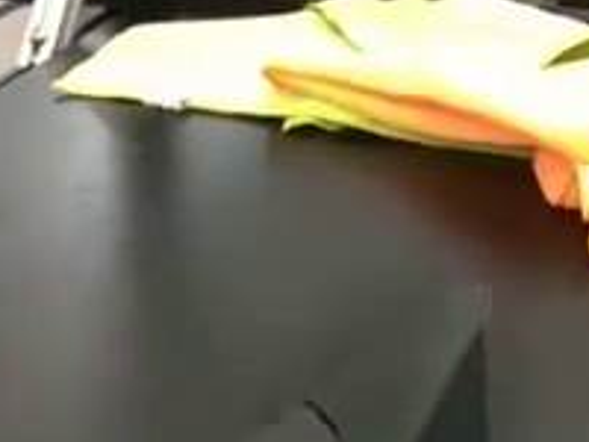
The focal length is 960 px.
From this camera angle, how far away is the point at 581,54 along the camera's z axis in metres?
0.53

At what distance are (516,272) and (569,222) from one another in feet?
0.16

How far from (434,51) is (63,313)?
261 millimetres

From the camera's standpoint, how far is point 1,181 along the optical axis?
1.572 feet

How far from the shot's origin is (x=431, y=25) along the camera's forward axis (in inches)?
22.58

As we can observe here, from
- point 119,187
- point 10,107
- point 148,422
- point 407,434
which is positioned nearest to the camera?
point 407,434

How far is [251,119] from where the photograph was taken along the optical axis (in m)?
0.52

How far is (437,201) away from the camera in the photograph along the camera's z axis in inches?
17.22

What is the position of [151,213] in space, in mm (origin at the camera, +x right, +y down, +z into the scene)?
(-58, -4, 444)

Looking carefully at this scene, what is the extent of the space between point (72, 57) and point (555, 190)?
0.32 metres

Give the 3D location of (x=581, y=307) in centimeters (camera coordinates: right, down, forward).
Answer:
(11.1, 3.5, 36.1)

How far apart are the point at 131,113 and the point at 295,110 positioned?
0.09m

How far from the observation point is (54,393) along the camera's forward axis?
1.146 ft

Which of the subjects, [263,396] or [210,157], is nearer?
[263,396]

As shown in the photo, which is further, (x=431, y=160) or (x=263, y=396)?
(x=431, y=160)

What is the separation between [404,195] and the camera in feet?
1.45

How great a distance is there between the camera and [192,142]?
0.50 m

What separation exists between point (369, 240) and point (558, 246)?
0.08 meters

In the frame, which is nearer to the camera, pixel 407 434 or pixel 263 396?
pixel 407 434

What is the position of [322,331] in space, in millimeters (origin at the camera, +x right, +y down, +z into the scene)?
(12, 41, 364)

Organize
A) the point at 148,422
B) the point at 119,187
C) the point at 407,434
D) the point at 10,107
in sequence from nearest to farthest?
the point at 407,434 < the point at 148,422 < the point at 119,187 < the point at 10,107

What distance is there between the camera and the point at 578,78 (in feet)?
1.49

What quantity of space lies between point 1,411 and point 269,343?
86 millimetres
